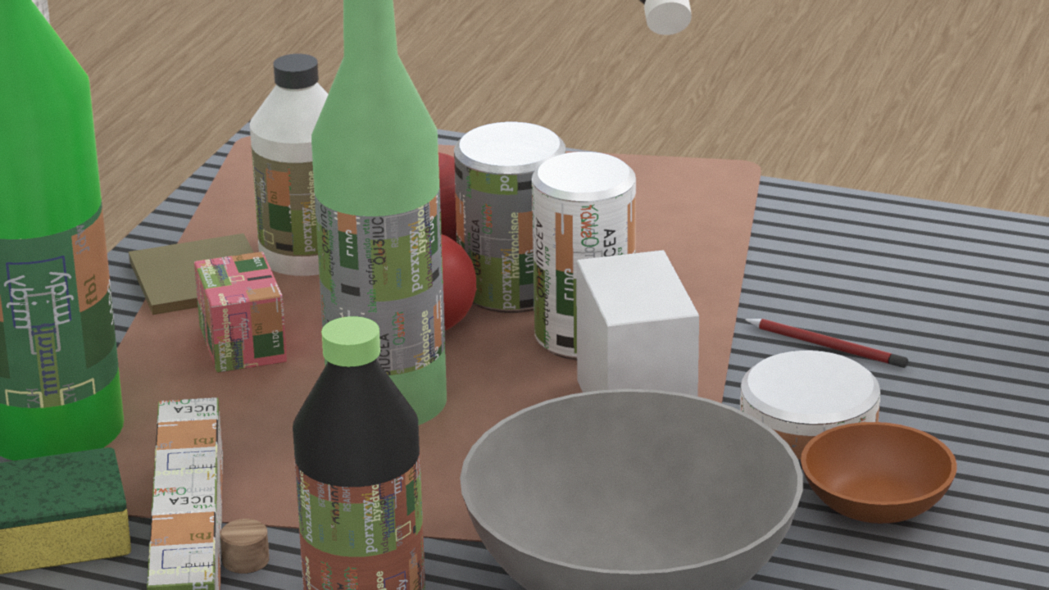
Question: Along the viewing direction, how far away is the can at pixel [809, 395]?
Answer: 1.64 meters

Question: Range to the bowl at pixel [631, 492]?
Answer: 1.58 meters

Question: From where the camera sits, does the spot at [425, 376] lie nearer than the spot at [147, 211]? Reply YES or NO.
Answer: YES

Question: The spot at [15, 384] is how far from the camera?
Answer: 1.62 meters

Question: quick check: the spot at [716, 291] or the spot at [529, 43] closer to cam?
Answer: the spot at [716, 291]

Question: Estimate the camera's range to the spot at [455, 133].
Answer: 2.06 meters

Question: the depth at the spot at [49, 496]?
Answer: 1.55 meters

